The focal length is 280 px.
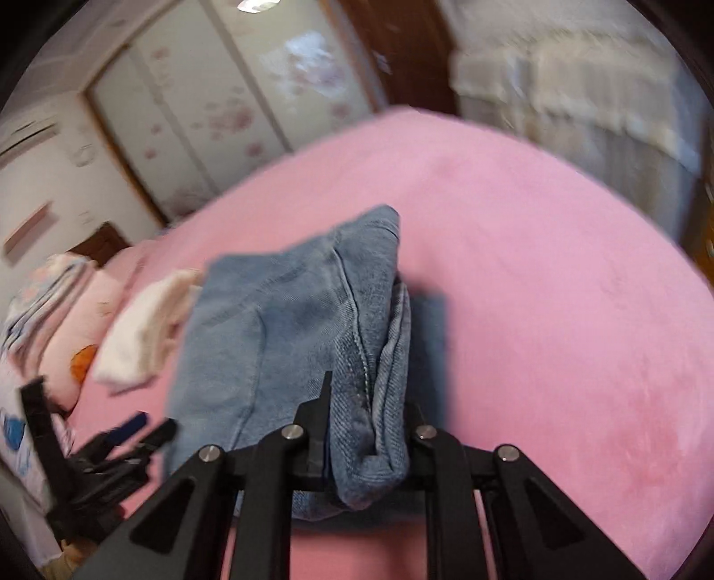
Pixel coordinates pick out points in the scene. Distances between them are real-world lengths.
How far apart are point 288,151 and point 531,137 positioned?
1660 millimetres

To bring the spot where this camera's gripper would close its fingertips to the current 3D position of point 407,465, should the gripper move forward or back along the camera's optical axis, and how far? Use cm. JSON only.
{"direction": "back", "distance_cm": 6.1}

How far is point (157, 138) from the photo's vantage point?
1.475 meters

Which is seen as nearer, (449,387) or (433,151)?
(449,387)

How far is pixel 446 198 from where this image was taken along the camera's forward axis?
1.220ft

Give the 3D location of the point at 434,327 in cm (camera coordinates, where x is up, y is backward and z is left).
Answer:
(-1.7, -23.4, -6.8)

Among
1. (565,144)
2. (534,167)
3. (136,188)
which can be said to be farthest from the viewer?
(136,188)

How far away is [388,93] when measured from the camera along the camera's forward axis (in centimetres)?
200.4

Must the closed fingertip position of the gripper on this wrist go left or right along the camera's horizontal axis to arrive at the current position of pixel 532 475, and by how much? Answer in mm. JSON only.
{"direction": "right", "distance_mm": 44}

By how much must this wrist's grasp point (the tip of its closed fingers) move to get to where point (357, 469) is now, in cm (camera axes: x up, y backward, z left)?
(-1.1, 5.9, 0.1)

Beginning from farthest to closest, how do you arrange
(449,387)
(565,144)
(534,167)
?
(565,144) > (534,167) > (449,387)

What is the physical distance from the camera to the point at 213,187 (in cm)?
190.3

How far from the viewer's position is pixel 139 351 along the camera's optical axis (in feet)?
1.221

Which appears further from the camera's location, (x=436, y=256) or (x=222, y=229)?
(x=222, y=229)

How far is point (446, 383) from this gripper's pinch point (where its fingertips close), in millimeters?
98

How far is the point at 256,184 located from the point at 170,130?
1433 millimetres

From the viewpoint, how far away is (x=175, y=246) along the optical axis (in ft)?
3.418

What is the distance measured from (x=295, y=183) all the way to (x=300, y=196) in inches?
6.35

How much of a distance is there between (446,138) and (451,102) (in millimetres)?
2336

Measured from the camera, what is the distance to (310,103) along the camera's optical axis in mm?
1553

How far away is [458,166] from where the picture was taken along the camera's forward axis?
1.412 feet

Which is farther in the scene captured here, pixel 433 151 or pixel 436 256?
pixel 433 151

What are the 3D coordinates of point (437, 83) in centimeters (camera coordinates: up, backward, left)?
(219.4, -192.5, -79.1)

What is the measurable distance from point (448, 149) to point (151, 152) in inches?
95.05

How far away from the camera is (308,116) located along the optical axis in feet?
5.316

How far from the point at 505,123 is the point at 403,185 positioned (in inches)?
40.98

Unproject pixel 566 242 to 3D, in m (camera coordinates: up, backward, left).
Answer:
(0.072, -0.230, -0.229)
